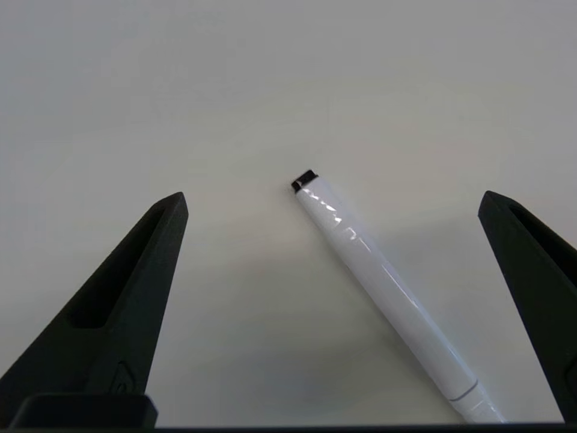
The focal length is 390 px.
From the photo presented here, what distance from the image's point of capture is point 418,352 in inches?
6.35

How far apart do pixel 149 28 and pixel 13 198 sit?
0.105 m

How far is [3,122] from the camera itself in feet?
0.636

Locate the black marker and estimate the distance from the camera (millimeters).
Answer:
(387, 294), 166 millimeters

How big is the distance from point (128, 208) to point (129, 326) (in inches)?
4.61

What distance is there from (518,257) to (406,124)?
102 millimetres

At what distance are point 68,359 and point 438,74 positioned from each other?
0.185 metres

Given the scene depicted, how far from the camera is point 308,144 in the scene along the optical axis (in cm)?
18.5

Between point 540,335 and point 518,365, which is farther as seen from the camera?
point 518,365

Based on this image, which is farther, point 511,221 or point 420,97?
point 420,97

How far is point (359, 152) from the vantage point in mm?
183

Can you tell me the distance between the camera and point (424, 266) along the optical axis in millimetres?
175

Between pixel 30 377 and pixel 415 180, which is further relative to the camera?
pixel 415 180

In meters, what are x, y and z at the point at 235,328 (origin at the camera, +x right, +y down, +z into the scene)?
(-0.024, 0.051, 0.179)

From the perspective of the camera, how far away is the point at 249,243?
18.2cm

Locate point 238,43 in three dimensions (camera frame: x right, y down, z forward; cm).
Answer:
(-2.4, -8.4, 19.1)

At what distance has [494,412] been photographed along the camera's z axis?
0.522 ft

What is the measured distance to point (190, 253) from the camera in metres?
0.183
